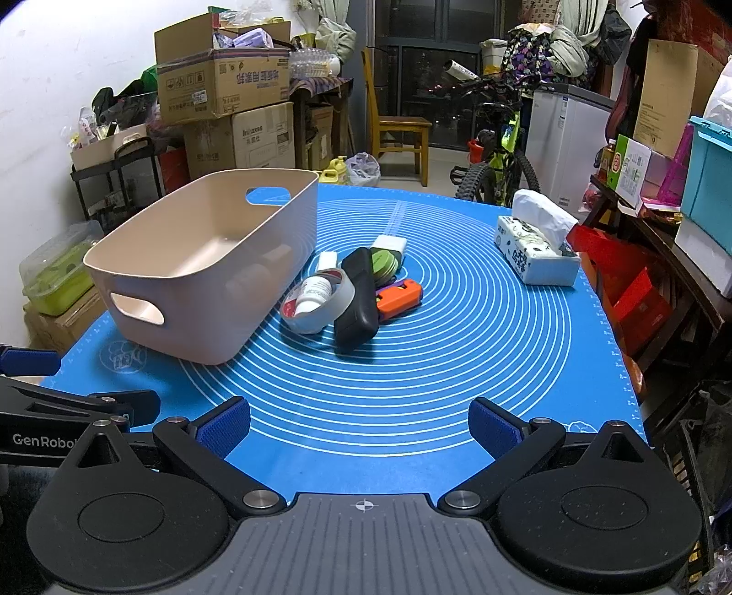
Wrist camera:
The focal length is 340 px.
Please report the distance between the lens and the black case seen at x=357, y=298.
The black case seen at x=357, y=298 sits about 0.355 m away.
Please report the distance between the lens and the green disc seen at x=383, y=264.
The green disc seen at x=383, y=264 sits about 0.413 m away.
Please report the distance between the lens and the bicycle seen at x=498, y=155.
The bicycle seen at x=498, y=155 sits about 1.031 m away.
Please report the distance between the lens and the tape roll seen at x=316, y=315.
The tape roll seen at x=316, y=315 sits about 0.339 m away.
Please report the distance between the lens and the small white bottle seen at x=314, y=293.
The small white bottle seen at x=314, y=293 sits about 0.366 m away.
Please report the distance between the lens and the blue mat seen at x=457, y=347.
The blue mat seen at x=457, y=347 sits about 0.355 m away.
